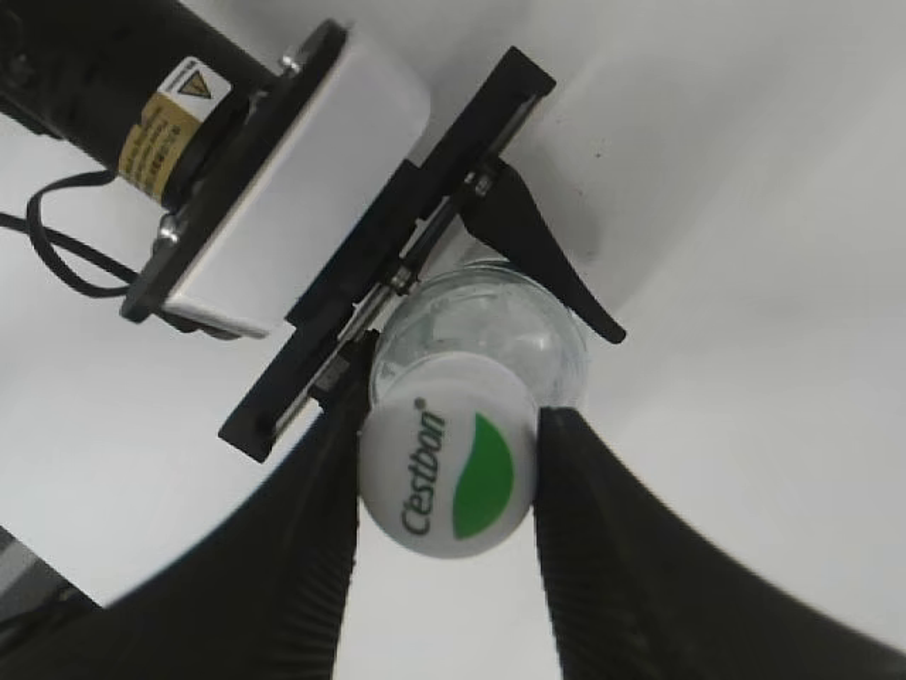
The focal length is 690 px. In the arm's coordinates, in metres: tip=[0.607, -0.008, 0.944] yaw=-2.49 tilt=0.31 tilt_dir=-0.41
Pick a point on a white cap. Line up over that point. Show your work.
White cap: pixel (449, 475)
Going straight down, the gripper lands at: (450, 459)
Gap right in the picture ≈ 0.002 m
Gap up in the picture ≈ 0.005 m (as if seen from straight overhead; perspective puts the point's pixel below the landing spot)
Picture right, in the arm's axes = (cos(yaw), sin(yaw)) = (cos(-2.49), sin(-2.49)) = (-0.795, -0.606)
Picture up, in the arm's axes = (-sin(yaw), cos(yaw)) = (0.606, -0.795)
Move = gap right × picture right + gap up × picture up = 0.002 × (-0.795, -0.606) + 0.005 × (0.606, -0.795) = (0.001, -0.005) m
Target = tip + move = (0.607, -0.008) + (0.001, -0.005) = (0.608, -0.013) m
Length of the move = √(0.001² + (-0.005)²) = 0.005 m
Lined up before the move (within 0.02 m)? 0.005 < 0.02, so yes
